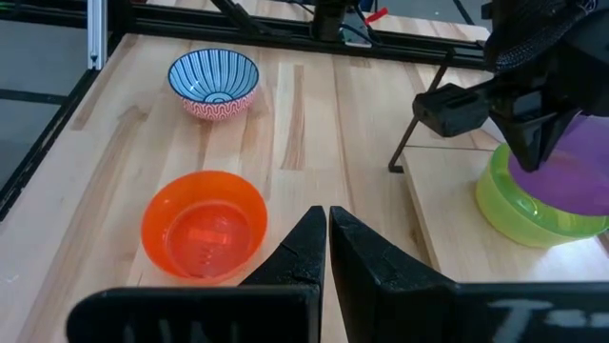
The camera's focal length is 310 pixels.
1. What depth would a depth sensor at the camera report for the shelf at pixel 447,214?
approximately 34 cm
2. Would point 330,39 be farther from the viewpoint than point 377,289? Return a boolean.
true
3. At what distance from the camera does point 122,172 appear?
approximately 37 cm
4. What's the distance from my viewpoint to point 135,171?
approximately 37 cm
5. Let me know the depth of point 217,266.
approximately 31 cm
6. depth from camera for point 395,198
approximately 39 cm
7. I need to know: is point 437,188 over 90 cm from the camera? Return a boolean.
false
